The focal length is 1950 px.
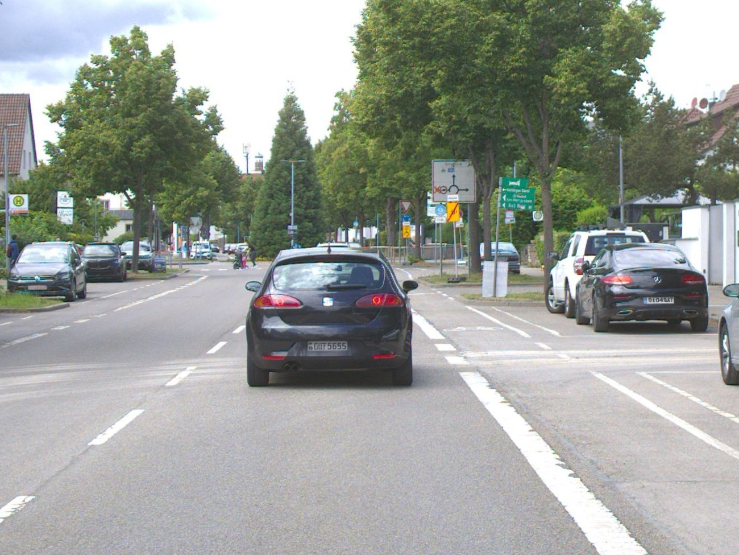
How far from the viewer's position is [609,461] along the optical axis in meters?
13.6

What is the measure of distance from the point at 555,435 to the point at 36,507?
535 cm

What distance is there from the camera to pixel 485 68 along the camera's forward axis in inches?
1766

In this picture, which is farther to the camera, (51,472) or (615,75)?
(615,75)

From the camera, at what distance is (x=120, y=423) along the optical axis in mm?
16333

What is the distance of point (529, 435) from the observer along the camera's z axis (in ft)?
50.4

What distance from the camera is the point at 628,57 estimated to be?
44187 mm

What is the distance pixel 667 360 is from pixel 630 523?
536 inches

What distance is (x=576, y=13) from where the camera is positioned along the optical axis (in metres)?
46.0

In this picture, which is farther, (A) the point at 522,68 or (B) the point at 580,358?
(A) the point at 522,68

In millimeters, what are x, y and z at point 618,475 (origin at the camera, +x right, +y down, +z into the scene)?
(1646, 1298, 12872)

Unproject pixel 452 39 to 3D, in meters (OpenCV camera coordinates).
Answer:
(1.93, -5.45, 44.94)

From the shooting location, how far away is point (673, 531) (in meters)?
10.4

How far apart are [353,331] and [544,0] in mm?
27151

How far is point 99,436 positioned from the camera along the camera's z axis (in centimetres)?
1536

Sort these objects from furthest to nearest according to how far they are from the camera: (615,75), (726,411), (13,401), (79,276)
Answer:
(79,276) > (615,75) > (13,401) > (726,411)

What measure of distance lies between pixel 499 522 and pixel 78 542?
2.32 metres

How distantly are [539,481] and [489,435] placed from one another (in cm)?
293

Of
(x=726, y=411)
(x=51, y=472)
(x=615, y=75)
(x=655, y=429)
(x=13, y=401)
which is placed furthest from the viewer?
(x=615, y=75)

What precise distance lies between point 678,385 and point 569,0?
24753 millimetres

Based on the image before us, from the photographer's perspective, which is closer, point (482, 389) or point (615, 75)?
point (482, 389)

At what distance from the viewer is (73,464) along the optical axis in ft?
44.3

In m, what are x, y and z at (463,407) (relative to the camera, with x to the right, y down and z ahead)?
(0.87, 1.19, 18.00)
